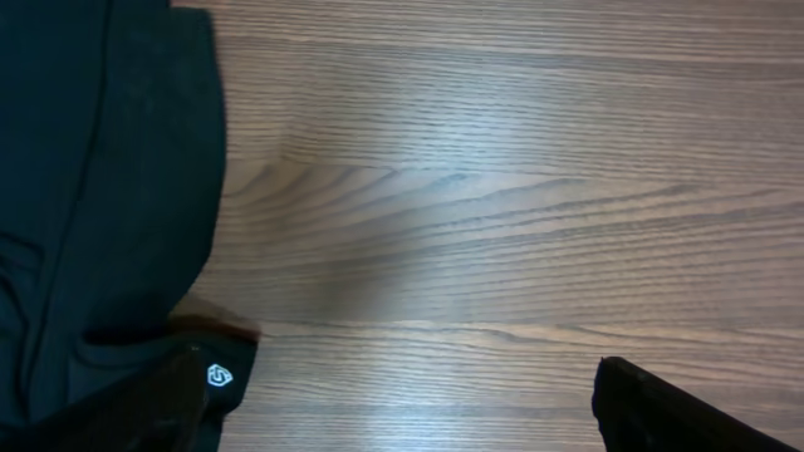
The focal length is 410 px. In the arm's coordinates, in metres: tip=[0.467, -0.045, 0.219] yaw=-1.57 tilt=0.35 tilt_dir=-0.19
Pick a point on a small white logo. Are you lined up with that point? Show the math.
Small white logo: at (219, 376)
Going straight down, the gripper lands at: (382, 238)
Error right in the image ≈ -0.124 m
Error up in the image ≈ -0.106 m
Image right, in the arm's axes = (cos(yaw), sin(yaw)) = (cos(-1.57), sin(-1.57)) = (0.001, -1.000)
Image up, in the arm's axes = (-sin(yaw), cos(yaw)) = (1.000, 0.001)
Move = error right * image right + error up * image up = -0.124 * (0.001, -1.000) + (-0.106) * (1.000, 0.001) = (-0.106, 0.124) m
New position = tip + move = (0.467, -0.045) + (-0.106, 0.124) = (0.361, 0.079) m
Length of the move = sqrt((-0.106)^2 + 0.124^2) = 0.163 m
Lined up (within 0.02 m)? 0.163 >= 0.02, so no
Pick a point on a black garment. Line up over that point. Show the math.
Black garment: at (113, 124)
Going straight down, the gripper lands at: (382, 238)
Error right in the image ≈ -0.190 m
Error up in the image ≈ 0.081 m
Image right, in the arm's axes = (cos(yaw), sin(yaw)) = (cos(-1.57), sin(-1.57)) = (0.001, -1.000)
Image up, in the arm's axes = (-sin(yaw), cos(yaw)) = (1.000, 0.001)
Move = error right * image right + error up * image up = -0.190 * (0.001, -1.000) + 0.081 * (1.000, 0.001) = (0.081, 0.190) m
New position = tip + move = (0.467, -0.045) + (0.081, 0.190) = (0.548, 0.145) m
Length of the move = sqrt(0.081^2 + 0.190^2) = 0.207 m
Lined up to begin with (within 0.02 m)? 0.207 >= 0.02, so no
